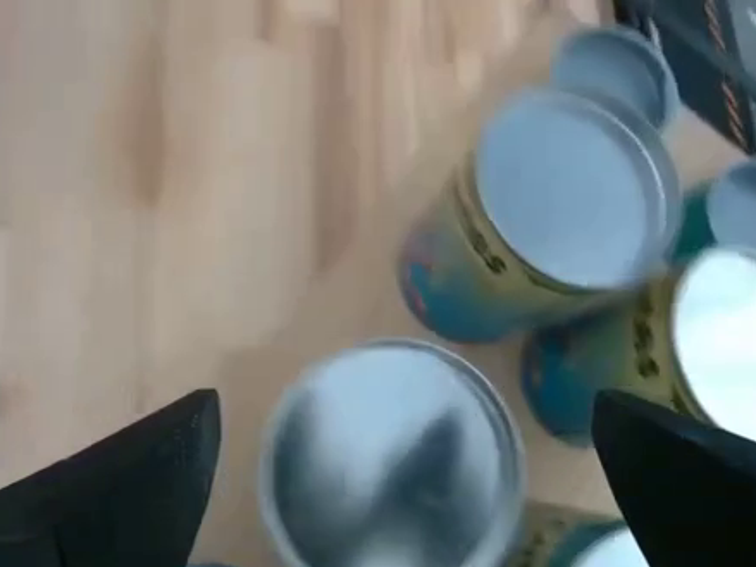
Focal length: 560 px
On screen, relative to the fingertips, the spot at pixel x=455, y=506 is lower.
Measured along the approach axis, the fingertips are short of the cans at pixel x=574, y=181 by 7.9 centimeters.
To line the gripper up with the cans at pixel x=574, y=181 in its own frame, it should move 5.3 centimeters to the right and 3.4 centimeters up.
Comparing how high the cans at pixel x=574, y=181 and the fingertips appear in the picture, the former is higher.
